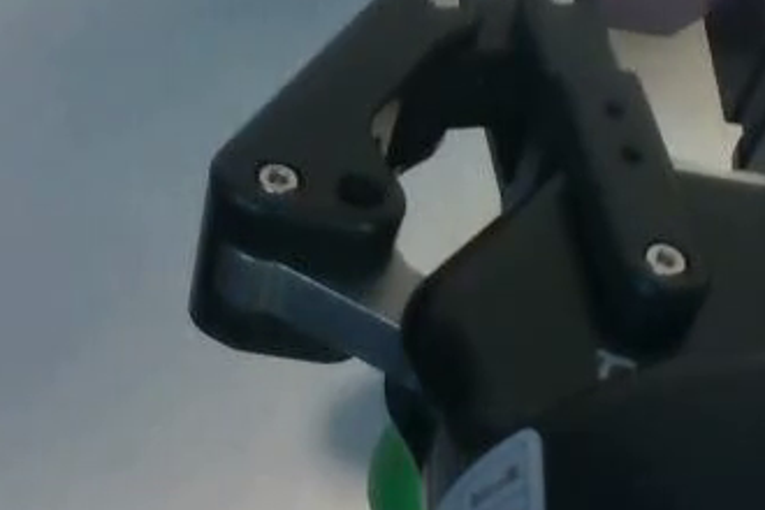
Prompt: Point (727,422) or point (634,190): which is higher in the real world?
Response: point (727,422)

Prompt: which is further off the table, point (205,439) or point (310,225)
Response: point (310,225)

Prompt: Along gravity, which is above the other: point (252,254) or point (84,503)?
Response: point (252,254)

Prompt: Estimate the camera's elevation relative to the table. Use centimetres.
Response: 23.4 cm

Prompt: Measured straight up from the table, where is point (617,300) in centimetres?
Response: 13.3 cm

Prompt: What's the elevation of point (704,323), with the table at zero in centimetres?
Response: 13.4 cm

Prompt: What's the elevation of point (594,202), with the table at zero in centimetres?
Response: 11.9 cm

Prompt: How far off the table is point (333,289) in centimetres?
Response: 12.3 cm

